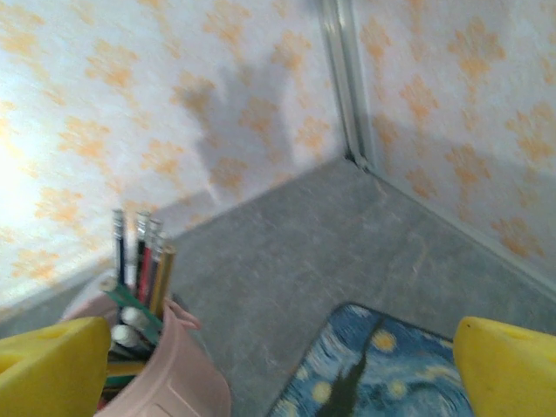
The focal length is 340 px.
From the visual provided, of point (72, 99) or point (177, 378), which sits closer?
point (177, 378)

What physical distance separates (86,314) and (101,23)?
30.7 cm

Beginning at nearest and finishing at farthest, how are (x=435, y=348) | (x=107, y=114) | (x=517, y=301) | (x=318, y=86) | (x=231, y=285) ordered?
(x=435, y=348)
(x=517, y=301)
(x=231, y=285)
(x=107, y=114)
(x=318, y=86)

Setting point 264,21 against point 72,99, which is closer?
point 72,99

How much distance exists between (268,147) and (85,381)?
44.9 centimetres

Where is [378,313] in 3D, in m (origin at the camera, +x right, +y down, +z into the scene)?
(0.064, 0.067, 0.218)

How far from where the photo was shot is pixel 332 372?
19.8cm

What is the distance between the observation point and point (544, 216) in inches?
12.35

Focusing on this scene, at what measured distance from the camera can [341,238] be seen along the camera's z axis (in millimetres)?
387

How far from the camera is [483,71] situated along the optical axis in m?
0.300

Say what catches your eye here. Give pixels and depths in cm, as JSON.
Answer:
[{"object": "blue starry-night tin", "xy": [392, 365], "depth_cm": 19.1}]

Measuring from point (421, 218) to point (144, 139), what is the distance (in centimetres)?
35.1

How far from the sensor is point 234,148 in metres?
0.492

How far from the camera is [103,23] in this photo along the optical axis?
366mm

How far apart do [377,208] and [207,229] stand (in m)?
0.229

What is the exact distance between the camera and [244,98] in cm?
46.3

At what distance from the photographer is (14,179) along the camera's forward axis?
0.402 meters

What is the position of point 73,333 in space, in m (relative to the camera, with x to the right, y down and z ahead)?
(-0.048, 0.029, 0.080)
